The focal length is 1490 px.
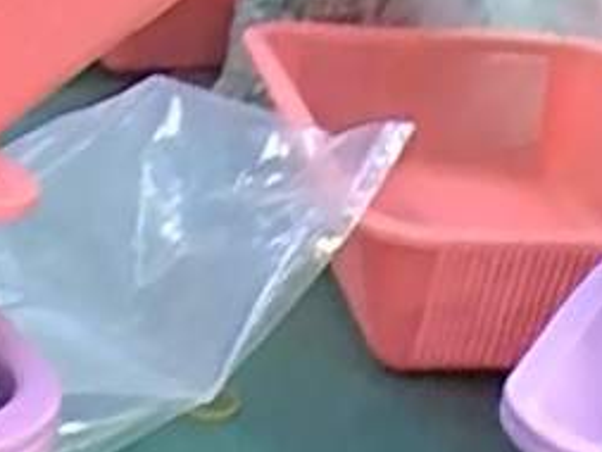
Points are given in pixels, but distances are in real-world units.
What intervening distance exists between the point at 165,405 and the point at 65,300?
0.414 ft

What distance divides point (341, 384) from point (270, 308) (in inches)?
3.00

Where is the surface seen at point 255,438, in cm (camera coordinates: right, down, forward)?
(-1.8, 8.4, 59.2)

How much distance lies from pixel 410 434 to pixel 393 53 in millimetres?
302

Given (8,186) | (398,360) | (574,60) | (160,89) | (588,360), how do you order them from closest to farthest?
(8,186) < (588,360) < (398,360) < (160,89) < (574,60)

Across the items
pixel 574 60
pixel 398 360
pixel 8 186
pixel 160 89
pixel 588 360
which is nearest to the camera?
pixel 8 186

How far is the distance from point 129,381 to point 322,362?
102 millimetres

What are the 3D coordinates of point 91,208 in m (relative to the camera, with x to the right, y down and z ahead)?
(-0.097, -0.008, 0.683)

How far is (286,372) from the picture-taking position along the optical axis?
61.7 centimetres

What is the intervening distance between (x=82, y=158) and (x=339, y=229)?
19.1cm

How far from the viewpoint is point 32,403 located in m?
0.404

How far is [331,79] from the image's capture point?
86.3 cm

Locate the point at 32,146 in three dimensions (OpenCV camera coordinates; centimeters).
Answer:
(-13.7, -4.1, 75.1)

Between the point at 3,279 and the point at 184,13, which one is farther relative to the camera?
the point at 184,13

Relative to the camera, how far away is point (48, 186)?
713mm

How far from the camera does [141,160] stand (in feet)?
2.217

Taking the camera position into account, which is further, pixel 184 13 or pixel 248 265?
pixel 184 13

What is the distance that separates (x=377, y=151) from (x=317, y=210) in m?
0.034

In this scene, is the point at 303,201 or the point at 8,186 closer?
the point at 8,186

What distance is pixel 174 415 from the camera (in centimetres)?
54.4

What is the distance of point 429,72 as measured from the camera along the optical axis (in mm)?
894

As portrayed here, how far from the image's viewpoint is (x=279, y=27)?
2.887 ft

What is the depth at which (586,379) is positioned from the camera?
568mm
